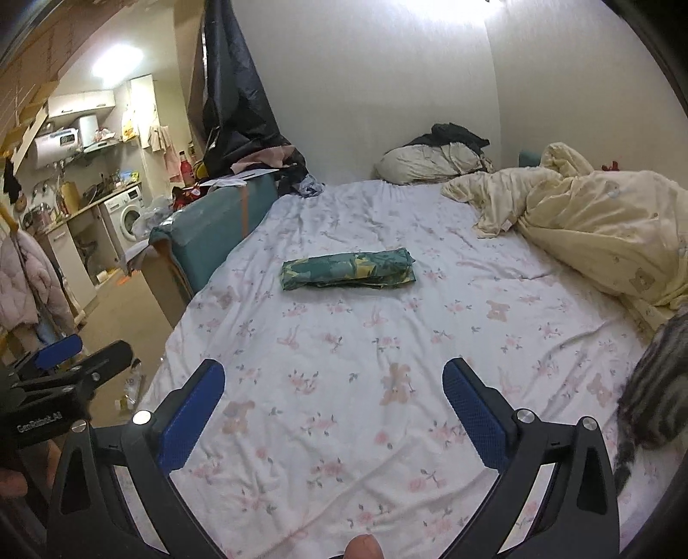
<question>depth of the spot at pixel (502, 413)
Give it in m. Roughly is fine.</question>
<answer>approximately 0.07 metres</answer>
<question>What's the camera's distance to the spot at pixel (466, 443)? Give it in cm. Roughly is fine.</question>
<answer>approximately 26 centimetres</answer>
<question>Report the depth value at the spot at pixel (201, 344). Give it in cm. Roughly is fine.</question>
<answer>approximately 47 centimetres</answer>
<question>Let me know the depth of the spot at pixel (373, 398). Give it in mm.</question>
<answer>approximately 352 millimetres</answer>
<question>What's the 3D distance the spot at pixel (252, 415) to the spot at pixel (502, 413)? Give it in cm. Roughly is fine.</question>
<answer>approximately 36 centimetres</answer>
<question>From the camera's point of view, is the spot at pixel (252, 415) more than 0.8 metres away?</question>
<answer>nope</answer>
